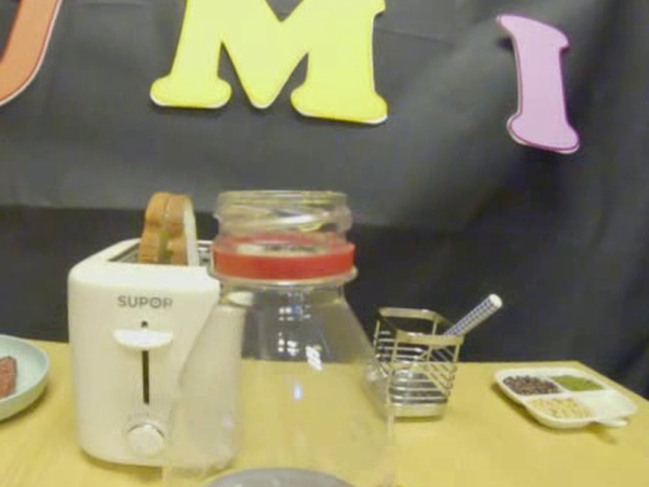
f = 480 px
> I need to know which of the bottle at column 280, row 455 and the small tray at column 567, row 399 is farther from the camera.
the small tray
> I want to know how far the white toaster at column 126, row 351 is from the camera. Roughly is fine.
278 mm
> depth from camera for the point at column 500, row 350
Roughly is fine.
754 mm
